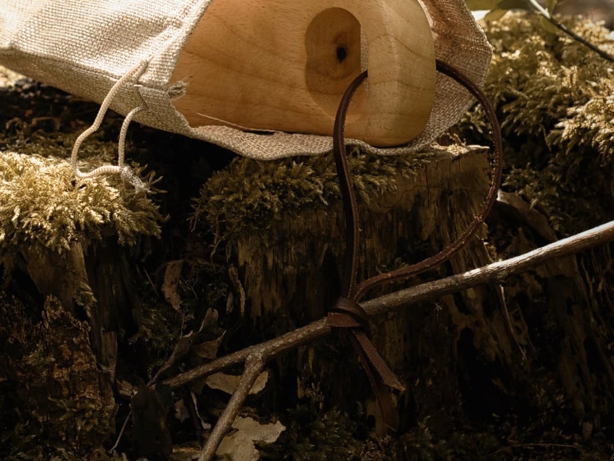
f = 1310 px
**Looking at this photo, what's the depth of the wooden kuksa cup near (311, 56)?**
The camera is 46.4 cm from the wooden kuksa cup near (311, 56).

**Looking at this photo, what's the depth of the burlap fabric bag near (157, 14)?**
The camera is 43.6 cm from the burlap fabric bag near (157, 14).

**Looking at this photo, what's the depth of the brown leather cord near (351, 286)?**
The camera is 42.2 cm from the brown leather cord near (351, 286).

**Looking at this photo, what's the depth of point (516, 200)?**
The camera is 48.7 cm from point (516, 200).

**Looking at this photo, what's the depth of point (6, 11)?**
The camera is 49.0 cm from point (6, 11).

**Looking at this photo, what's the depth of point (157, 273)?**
The camera is 45.3 cm from point (157, 273).

